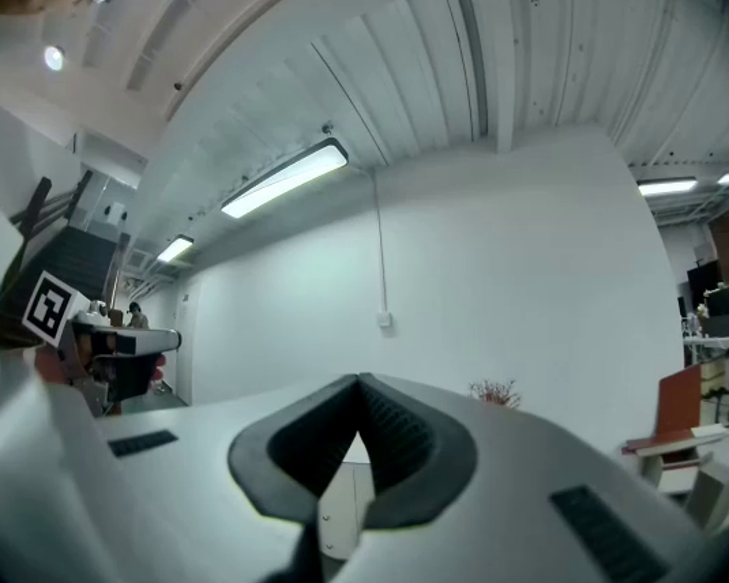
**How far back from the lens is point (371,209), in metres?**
1.533 metres

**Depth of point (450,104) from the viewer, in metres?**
0.972 metres

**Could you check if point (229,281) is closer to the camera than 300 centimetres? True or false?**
true

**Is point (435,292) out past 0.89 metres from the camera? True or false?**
true

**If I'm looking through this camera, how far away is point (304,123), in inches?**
43.8 inches

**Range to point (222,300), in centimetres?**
226.6 centimetres

